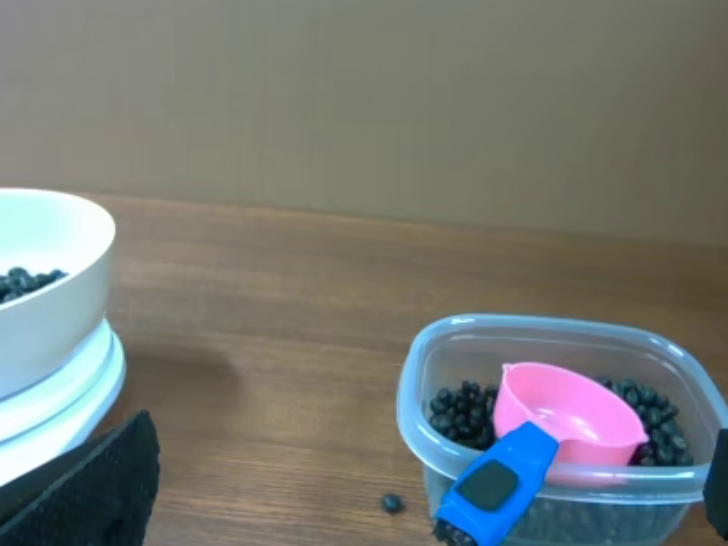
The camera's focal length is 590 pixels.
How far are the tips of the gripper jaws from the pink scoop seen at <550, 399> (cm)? about 24.1cm
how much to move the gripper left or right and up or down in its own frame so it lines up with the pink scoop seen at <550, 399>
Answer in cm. 5.8cm to the right / 14.3cm down
